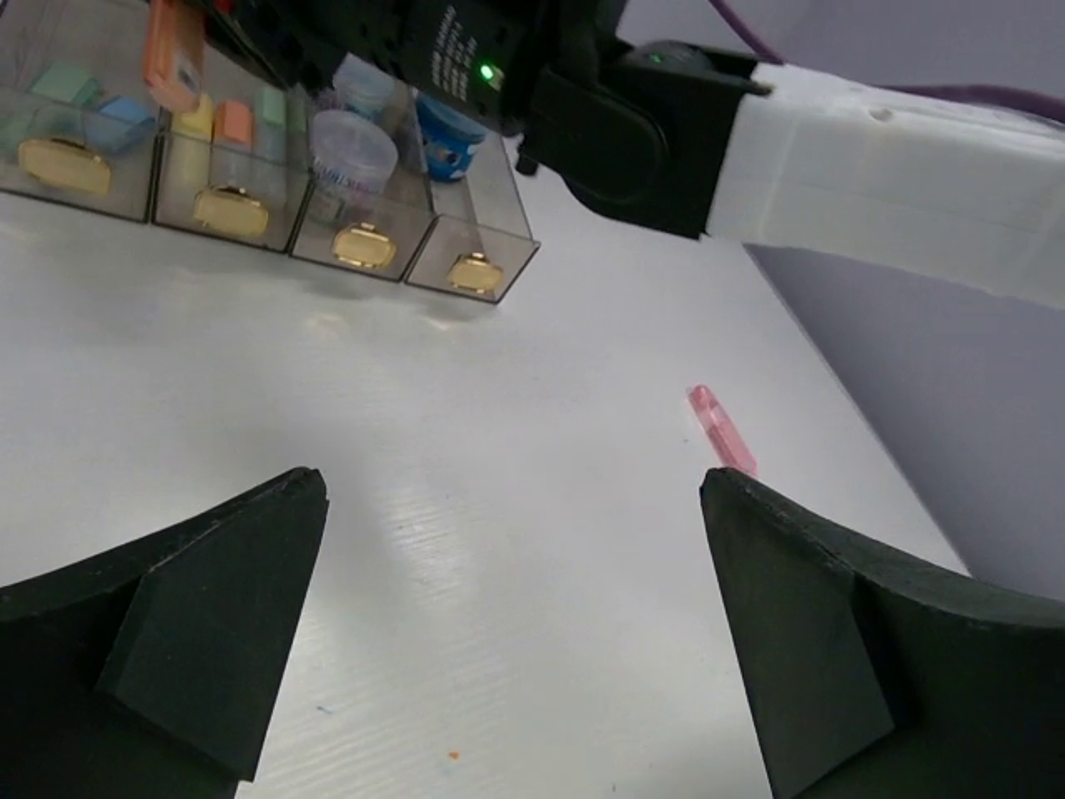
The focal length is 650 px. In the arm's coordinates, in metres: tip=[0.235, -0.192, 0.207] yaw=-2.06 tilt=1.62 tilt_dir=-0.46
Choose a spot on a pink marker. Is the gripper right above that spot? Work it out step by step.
Pink marker: pixel (719, 428)
Where the gripper would land: (300, 713)
Gap right in the image ≈ 0.280 m
Gap up in the image ≈ 0.262 m
Image right, in the arm's axes = (cos(yaw), sin(yaw)) = (cos(-2.06), sin(-2.06)) = (-0.470, -0.883)
Image up, in the arm's axes = (-sin(yaw), cos(yaw)) = (0.883, -0.470)
Move = gap right · image right + gap up · image up = 0.280 · (-0.470, -0.883) + 0.262 · (0.883, -0.470) = (0.100, -0.370) m
Goal = tip + move = (0.235, -0.192) + (0.100, -0.370) = (0.335, -0.562) m
Distance to move = √(0.100² + (-0.370)²) = 0.383 m
Lined up (within 0.02 m)? 0.383 ≥ 0.02, so no
